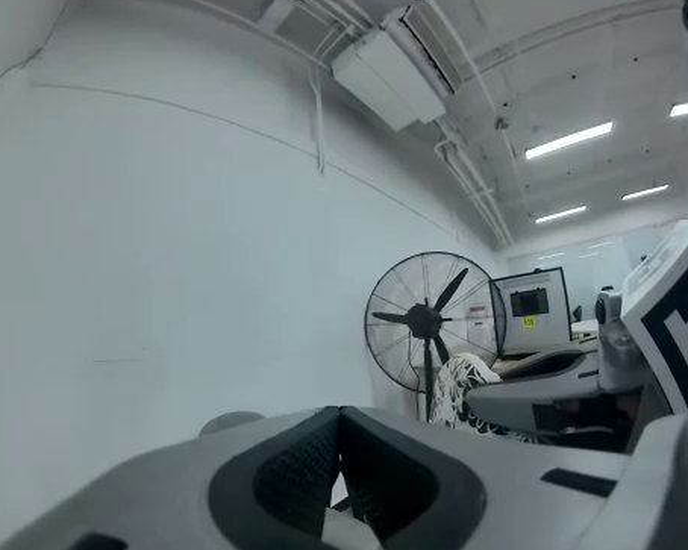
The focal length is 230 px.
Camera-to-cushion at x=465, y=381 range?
Around 17.1cm.
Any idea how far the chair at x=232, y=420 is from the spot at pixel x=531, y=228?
Estimated: 729.6cm.
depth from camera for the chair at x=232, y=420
The depth is 66.5cm.
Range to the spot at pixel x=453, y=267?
Roughly 117.8cm.
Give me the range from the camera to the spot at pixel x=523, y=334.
Depth: 108.3cm.
